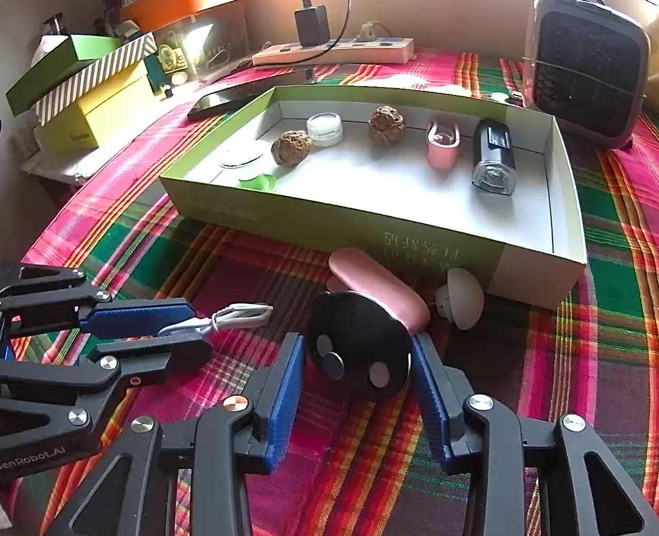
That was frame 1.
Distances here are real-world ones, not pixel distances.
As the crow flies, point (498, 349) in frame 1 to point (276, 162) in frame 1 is 20cm.
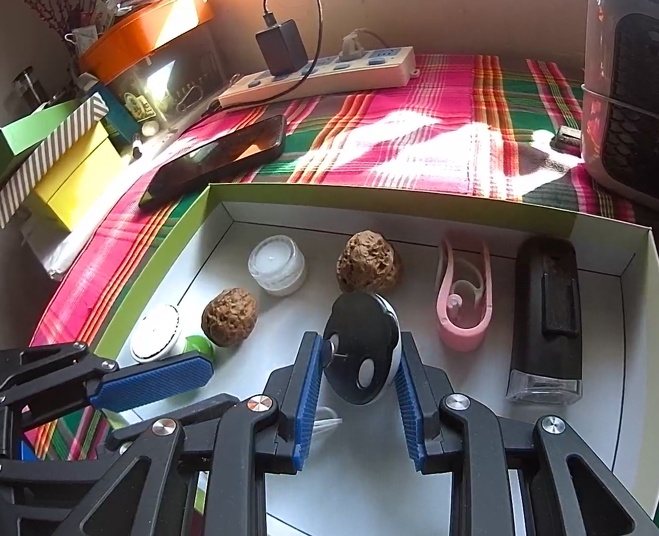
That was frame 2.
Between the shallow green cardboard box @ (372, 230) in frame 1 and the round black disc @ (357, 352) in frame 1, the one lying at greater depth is the shallow green cardboard box.
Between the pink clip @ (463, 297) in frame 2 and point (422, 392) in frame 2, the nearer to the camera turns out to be point (422, 392) in frame 2.
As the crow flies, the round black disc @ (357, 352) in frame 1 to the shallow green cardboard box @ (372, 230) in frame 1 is 5cm.
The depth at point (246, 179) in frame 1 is 19cm.
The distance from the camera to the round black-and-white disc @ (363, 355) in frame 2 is 11cm.
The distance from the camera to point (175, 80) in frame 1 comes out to 51cm.
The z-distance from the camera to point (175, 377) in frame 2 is 12cm.
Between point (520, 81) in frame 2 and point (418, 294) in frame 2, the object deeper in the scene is point (520, 81) in frame 2.
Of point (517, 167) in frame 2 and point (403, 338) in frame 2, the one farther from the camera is point (517, 167) in frame 2.
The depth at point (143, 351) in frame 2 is 13cm.
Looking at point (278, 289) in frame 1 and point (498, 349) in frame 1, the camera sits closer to point (498, 349) in frame 1.
